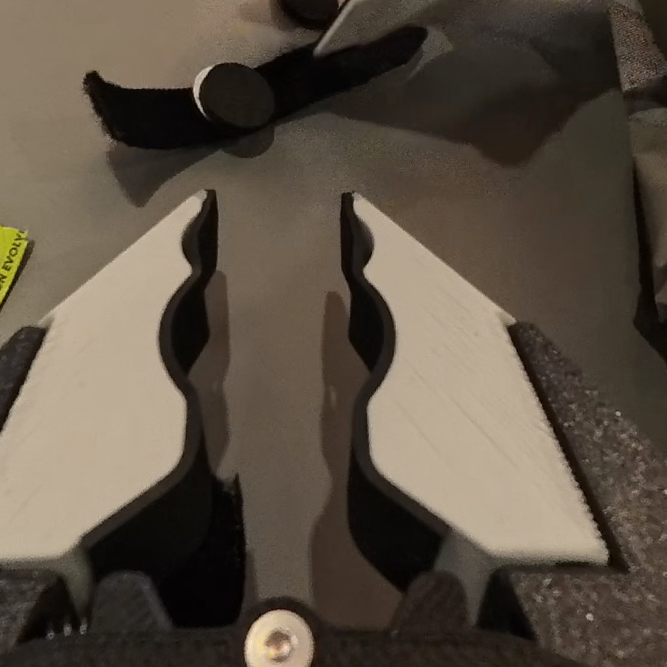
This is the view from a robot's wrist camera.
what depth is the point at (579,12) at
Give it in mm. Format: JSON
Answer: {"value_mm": 298}
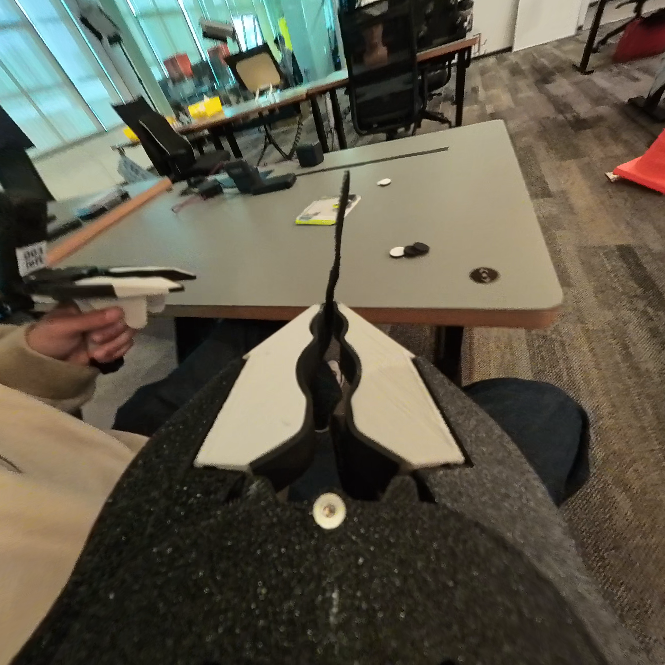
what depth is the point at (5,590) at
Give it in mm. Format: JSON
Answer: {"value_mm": 164}
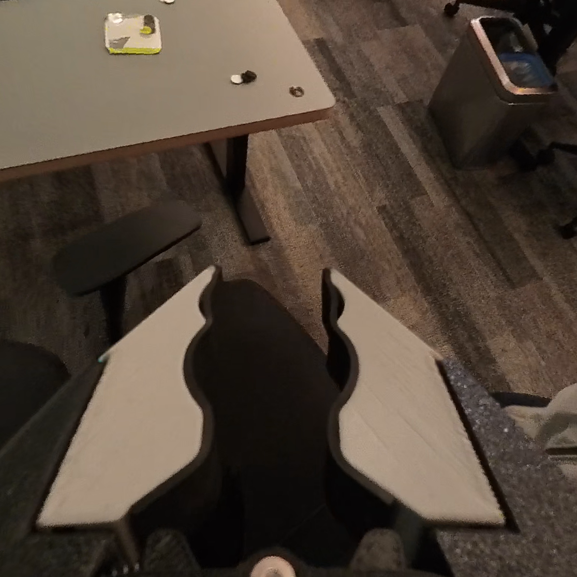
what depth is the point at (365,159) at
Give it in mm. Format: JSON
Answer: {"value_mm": 1801}
